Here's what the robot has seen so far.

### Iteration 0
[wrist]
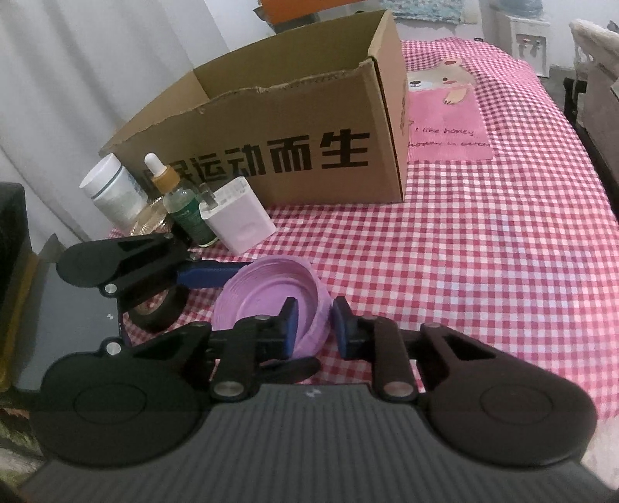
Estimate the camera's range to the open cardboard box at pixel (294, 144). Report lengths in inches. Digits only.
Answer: 7.4

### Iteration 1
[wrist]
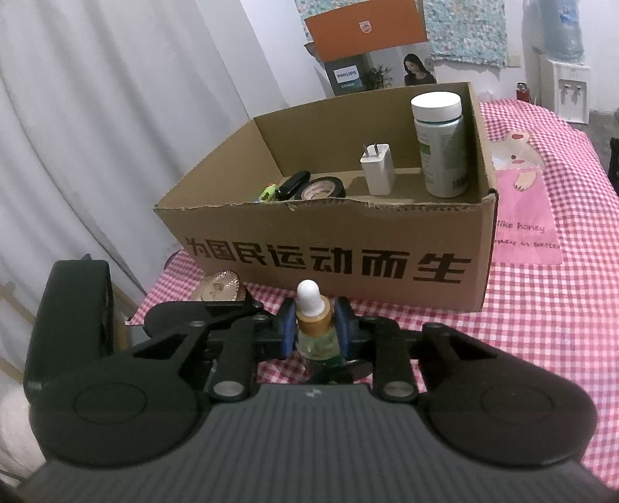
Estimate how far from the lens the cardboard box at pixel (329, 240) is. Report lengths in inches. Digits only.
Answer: 7.8
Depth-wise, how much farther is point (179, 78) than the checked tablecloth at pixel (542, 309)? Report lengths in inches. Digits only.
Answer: 38.2
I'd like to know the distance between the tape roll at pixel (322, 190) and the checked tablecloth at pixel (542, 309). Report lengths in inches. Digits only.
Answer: 12.0
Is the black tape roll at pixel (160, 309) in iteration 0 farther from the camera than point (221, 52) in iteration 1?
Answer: Nope.
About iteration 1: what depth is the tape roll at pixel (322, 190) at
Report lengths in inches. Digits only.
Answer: 15.5
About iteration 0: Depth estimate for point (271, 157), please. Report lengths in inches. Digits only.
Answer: 8.1
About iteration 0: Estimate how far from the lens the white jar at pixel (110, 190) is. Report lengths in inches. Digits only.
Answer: 9.2
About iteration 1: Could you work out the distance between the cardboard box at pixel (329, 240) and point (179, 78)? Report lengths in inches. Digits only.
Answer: 54.3
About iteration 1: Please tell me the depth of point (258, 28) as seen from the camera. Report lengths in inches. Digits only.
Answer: 47.1
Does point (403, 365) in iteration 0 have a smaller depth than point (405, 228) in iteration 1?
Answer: Yep.
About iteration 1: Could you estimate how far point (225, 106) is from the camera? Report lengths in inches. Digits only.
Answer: 54.7
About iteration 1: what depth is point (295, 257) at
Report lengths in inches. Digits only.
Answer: 9.2
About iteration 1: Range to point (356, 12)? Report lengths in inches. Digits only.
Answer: 34.3
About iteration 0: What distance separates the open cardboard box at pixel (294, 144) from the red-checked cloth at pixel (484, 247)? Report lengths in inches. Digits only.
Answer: 5.6
